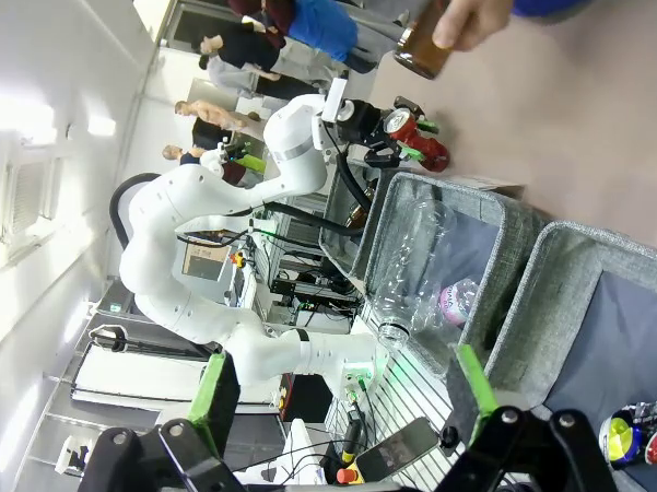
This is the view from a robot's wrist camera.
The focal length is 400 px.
Prompt: Which one's further back, pixel (175, 6) or pixel (301, 133)?
Response: Pixel (175, 6) lies farther out.

Prompt: Please verify whether the lens is less than 0.2 metres from pixel (595, 4). Answer yes or no.
Response: no

Prompt: Give me the range from the camera to pixel (73, 109). (Unit: metres)
Response: Approximately 2.85 metres.

Prompt: How far does pixel (4, 186) lie from the point of view of this shot in metres?
Response: 1.97 metres or so.

Prompt: In terms of distance to the camera, which is greater: pixel (573, 284) or pixel (107, 69)?
Response: Pixel (107, 69) lies farther out.

Prompt: Give an estimate of the distance between pixel (73, 109) and pixel (107, 69). (Unit: metres)
Response: approx 0.84 metres

